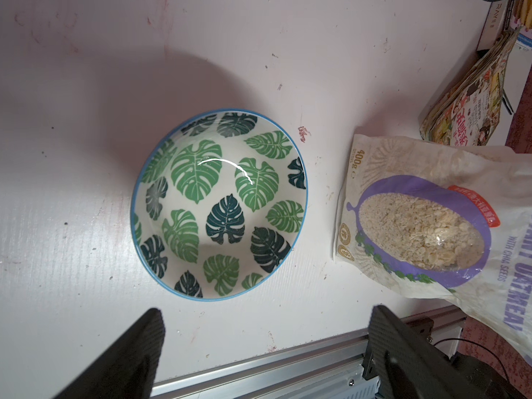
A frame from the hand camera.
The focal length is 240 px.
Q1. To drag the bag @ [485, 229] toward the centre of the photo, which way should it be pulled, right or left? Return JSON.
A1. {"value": "left"}

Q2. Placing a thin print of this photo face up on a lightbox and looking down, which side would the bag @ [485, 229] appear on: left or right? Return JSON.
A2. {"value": "right"}

